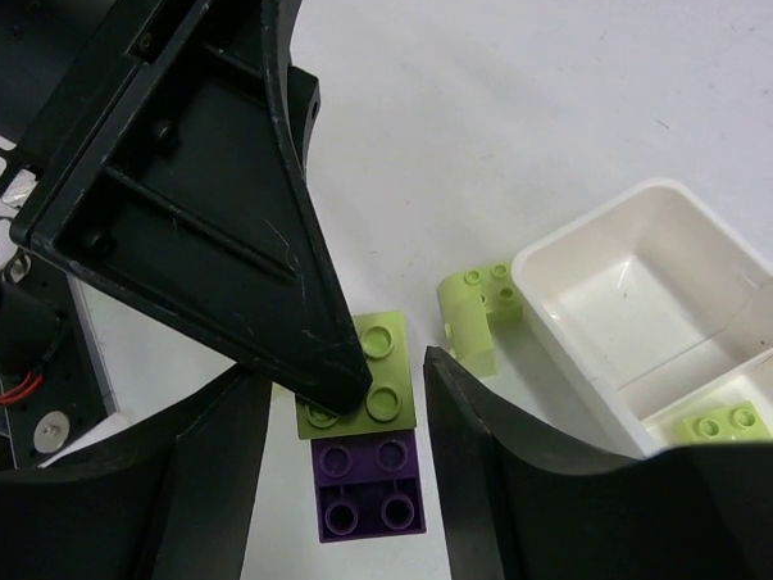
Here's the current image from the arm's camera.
<question>Placing a thin print of this photo face down on a lightbox and looking down through the paper, which side would the white three-part container at (649,298) appear on: right or left?
1: right
2: left</question>
<answer>2</answer>
<question>If we cropped this photo down to only its right half, would the part of the white three-part container at (649,298) still be in it?
1: no
2: yes</question>
<answer>2</answer>
